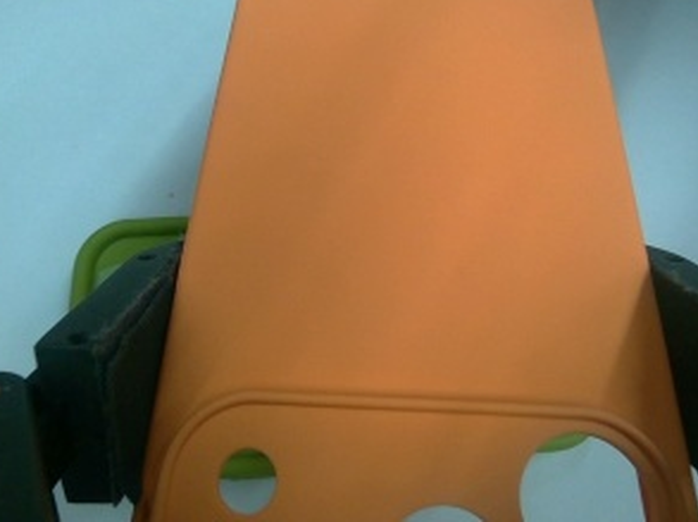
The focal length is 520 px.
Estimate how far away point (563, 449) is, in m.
0.147
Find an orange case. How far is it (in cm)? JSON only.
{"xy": [415, 327], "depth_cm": 6.8}
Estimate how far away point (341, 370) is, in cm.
6.5
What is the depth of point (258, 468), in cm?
13.7
